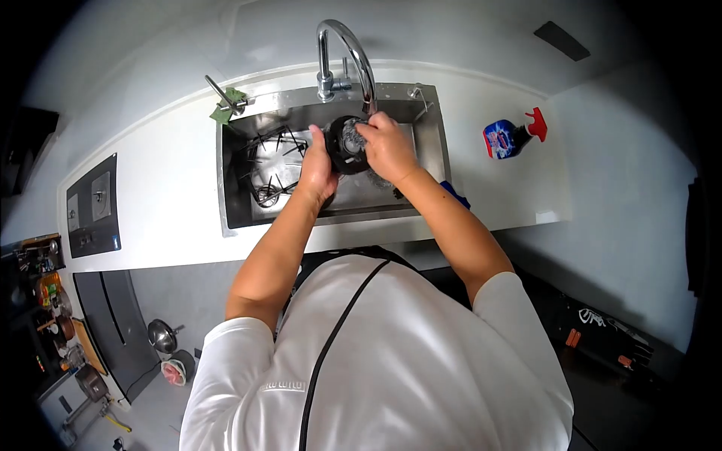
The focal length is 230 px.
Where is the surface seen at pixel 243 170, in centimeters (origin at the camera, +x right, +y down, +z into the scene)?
(-39.9, -24.4, 76.7)

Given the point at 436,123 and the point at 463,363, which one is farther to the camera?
the point at 436,123

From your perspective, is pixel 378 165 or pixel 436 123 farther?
pixel 436 123

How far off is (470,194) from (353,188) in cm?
42.5

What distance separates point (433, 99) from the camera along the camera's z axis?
2.121 feet

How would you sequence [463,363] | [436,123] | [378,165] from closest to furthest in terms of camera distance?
[463,363], [378,165], [436,123]

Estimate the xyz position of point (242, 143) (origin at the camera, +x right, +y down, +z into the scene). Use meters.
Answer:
(-0.393, -0.335, 0.723)

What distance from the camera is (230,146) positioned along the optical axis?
67.2 cm

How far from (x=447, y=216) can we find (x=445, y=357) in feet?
0.749

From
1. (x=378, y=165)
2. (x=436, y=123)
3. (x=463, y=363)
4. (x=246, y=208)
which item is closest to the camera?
(x=463, y=363)

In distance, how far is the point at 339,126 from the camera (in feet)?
1.409

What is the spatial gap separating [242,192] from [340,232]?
42.3 centimetres

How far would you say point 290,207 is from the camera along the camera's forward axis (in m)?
0.401

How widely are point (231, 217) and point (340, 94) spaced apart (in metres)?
0.518

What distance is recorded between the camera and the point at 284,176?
0.838m

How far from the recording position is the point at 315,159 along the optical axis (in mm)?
406

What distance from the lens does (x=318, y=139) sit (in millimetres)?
403

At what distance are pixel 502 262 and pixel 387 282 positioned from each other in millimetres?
196

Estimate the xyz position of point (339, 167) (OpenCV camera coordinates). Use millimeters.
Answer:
(-23, -130, 426)

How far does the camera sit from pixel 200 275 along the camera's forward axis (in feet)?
4.495

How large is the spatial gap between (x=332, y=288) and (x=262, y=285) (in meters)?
0.113

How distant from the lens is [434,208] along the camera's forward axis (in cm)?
37.0
